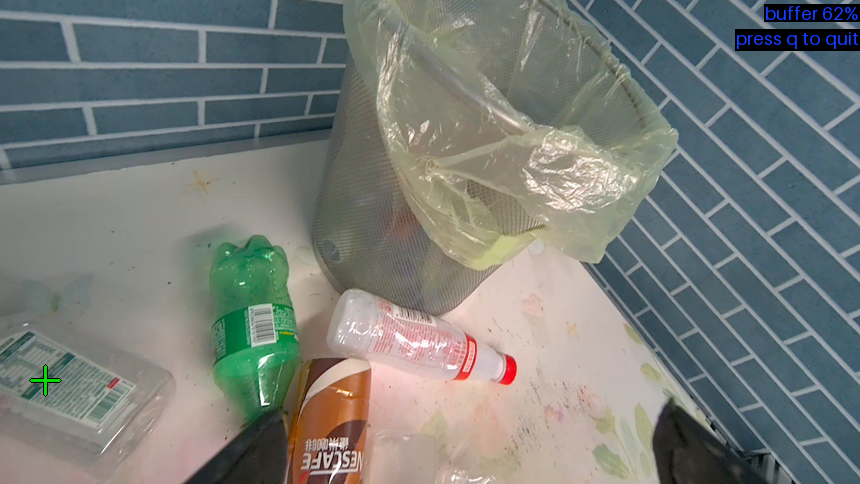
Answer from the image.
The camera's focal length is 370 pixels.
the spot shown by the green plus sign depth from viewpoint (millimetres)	228
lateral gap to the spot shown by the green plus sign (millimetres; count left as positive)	257
